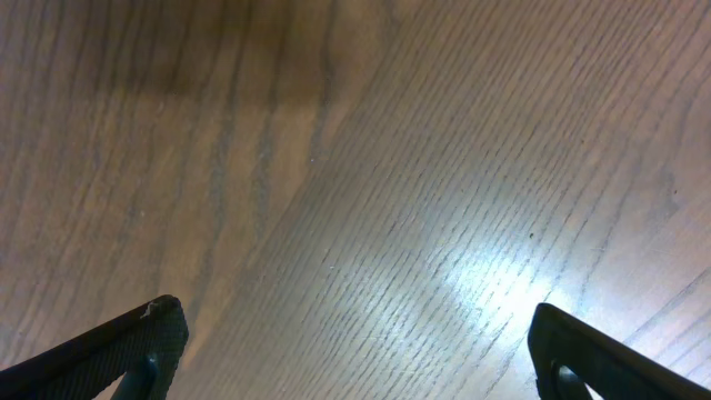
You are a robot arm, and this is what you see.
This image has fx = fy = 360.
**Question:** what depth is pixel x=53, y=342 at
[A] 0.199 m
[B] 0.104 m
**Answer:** [A]

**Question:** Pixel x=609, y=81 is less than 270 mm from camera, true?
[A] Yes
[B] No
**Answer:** [A]

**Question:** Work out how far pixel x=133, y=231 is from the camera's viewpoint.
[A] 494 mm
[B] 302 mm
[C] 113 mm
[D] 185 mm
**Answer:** [D]

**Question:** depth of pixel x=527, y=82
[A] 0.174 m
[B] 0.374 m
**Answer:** [A]

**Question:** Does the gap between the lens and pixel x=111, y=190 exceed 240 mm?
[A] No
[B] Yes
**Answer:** [A]

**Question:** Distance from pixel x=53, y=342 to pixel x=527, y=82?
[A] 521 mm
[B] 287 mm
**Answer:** [B]

